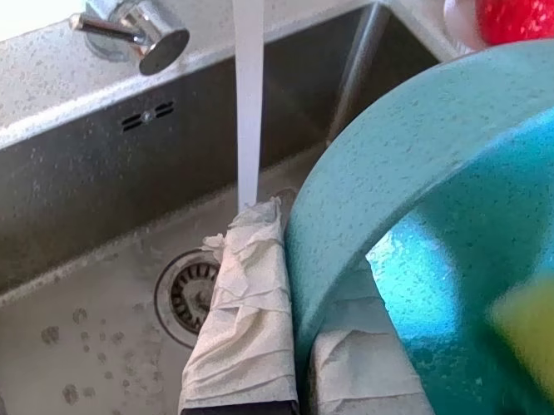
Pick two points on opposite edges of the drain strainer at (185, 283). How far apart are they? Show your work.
True span ≈ 10.3 cm
Endpoints: (173, 338), (193, 251)
Apparent span = sqrt((193 - 173)^2 + (338 - 251)^2) = 89 px
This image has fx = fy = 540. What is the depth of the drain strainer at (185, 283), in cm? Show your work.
Depth = focal length * true span / apparent span = 540 * 10.3 / 89 = 62.5 cm
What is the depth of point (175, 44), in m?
0.39
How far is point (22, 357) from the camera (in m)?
0.55
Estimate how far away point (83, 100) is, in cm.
43.0
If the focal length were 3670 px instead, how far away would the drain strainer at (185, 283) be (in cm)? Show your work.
Depth = focal length * true span / apparent span = 3670 * 10.3 / 89 = 424.7 cm
